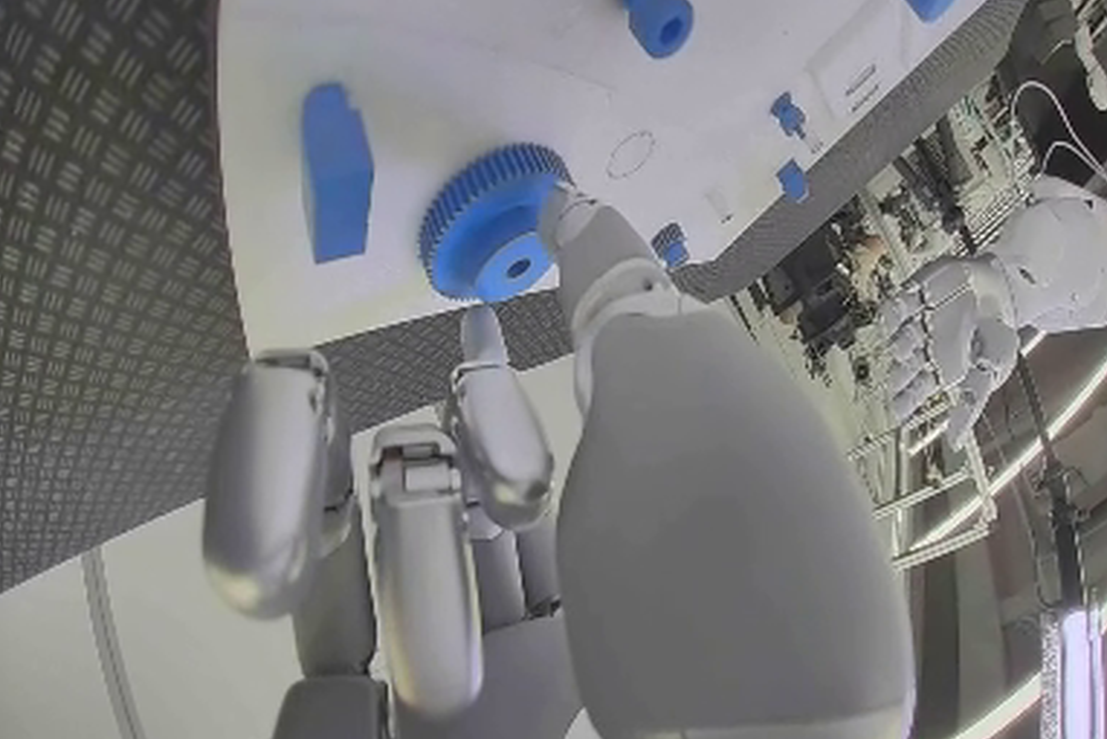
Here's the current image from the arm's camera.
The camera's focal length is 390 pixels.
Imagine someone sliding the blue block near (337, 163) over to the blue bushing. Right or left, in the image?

Right

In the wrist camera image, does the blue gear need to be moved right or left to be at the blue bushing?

Right

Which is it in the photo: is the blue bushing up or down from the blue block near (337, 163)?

Up

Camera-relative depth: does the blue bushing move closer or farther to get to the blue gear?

Farther

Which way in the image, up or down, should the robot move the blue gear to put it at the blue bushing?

Up

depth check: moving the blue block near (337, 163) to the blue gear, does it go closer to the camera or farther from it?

Farther

